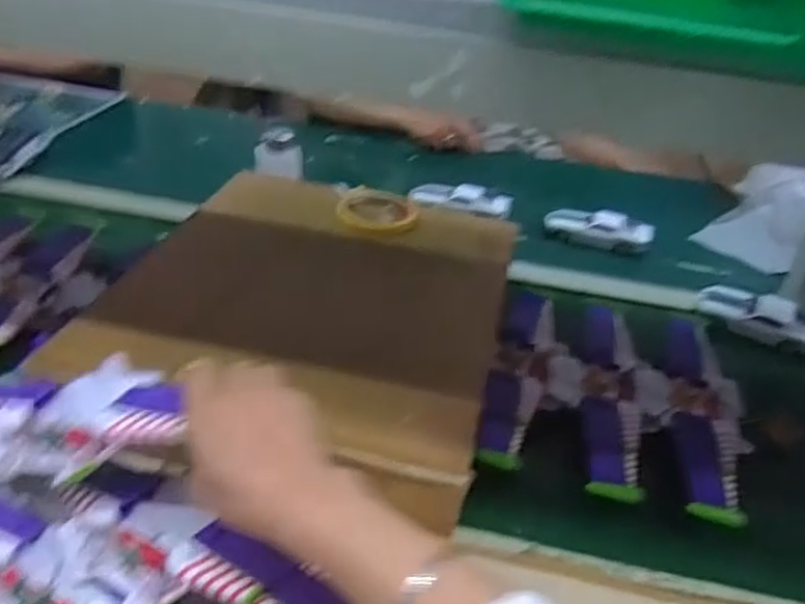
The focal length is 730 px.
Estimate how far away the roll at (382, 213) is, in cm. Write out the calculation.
Edges: (336, 204), (417, 220)
True size ≈ 9.4 cm
Size in the image = √((417 - 336)² + (220 - 204)²) = 83 px
Distance = focal length × true size / size in the image = 730 × 9.4 / 83 = 82.7 cm
